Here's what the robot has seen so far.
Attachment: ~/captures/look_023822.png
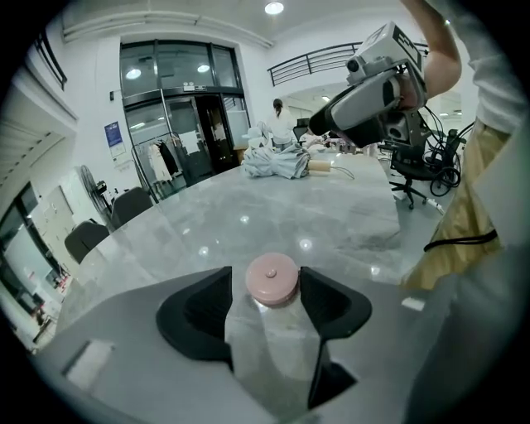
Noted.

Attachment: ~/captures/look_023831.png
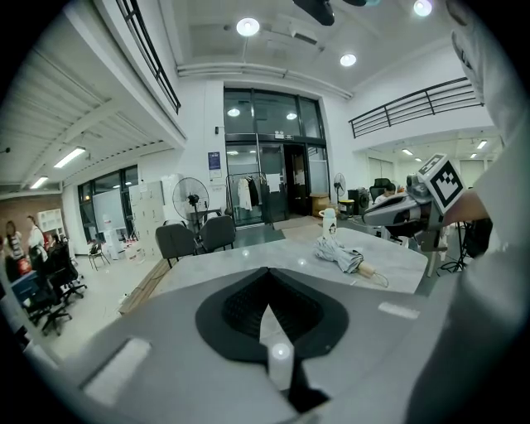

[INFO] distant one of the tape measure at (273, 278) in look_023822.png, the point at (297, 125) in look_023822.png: The point at (297, 125) in look_023822.png.
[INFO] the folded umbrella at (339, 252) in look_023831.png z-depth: 44.9 cm.
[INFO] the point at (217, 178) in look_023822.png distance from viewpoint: 53.0 cm.
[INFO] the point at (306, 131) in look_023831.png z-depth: 380.8 cm.
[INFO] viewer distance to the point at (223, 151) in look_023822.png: 360.9 cm.
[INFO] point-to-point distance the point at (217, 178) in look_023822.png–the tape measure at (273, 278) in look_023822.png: 52.9 cm.
